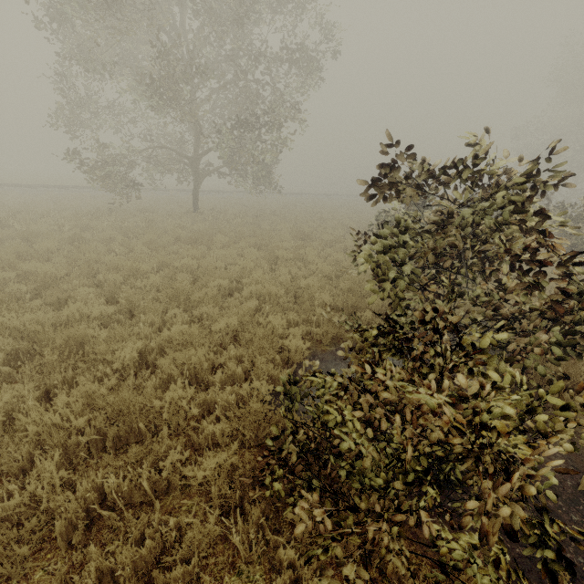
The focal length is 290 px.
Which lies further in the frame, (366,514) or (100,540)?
(100,540)

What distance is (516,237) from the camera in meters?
4.02

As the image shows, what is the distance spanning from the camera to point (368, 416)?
6.89 feet

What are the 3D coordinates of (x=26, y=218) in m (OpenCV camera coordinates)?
(-11.27, -3.12, 12.41)

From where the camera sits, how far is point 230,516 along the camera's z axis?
9.38ft

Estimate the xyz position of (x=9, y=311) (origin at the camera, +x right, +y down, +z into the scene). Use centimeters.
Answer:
(-501, 35, 518)

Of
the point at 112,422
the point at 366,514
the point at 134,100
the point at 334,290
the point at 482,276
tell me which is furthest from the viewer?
the point at 134,100

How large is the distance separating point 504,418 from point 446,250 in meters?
3.53

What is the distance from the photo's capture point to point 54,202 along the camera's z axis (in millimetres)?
19516

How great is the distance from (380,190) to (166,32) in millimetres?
16871

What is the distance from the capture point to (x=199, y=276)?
28.1 ft

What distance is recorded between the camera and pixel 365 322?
22.2 feet

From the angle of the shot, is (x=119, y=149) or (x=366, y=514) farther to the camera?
(x=119, y=149)

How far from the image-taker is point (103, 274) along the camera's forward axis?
8055mm

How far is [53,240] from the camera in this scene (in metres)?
9.29

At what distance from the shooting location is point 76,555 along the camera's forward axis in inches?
99.1

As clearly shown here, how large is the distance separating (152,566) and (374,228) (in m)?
10.9

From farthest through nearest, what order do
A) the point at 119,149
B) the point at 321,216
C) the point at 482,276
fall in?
the point at 321,216 > the point at 119,149 > the point at 482,276

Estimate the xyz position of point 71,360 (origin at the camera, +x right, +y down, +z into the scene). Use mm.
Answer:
(-3199, 1000, 4238)

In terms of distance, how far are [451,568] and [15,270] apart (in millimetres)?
10285

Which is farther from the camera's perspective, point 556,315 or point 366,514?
point 556,315

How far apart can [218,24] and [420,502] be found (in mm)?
18545

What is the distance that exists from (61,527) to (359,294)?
7012mm
